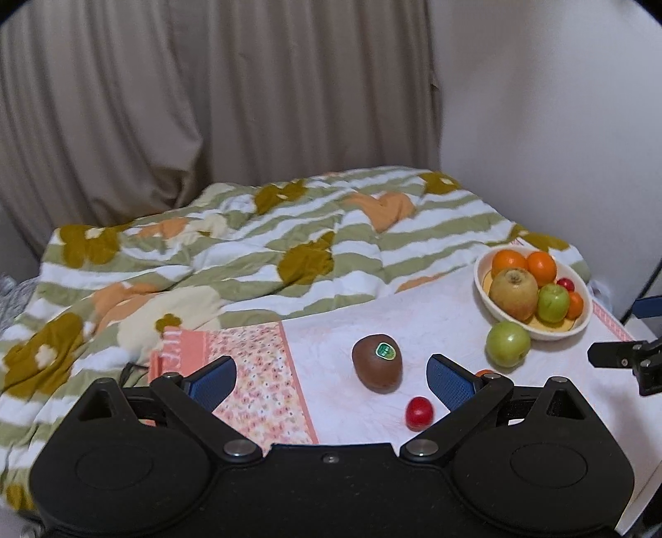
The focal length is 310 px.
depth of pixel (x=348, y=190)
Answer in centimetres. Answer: 106.7 centimetres.
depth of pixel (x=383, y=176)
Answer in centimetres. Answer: 123.6 centimetres.
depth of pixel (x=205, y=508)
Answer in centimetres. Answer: 4.2 centimetres.
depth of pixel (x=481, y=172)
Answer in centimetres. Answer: 114.4 centimetres.
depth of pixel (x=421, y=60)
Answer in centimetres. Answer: 109.5 centimetres.
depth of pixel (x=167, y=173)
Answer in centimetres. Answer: 107.4 centimetres.
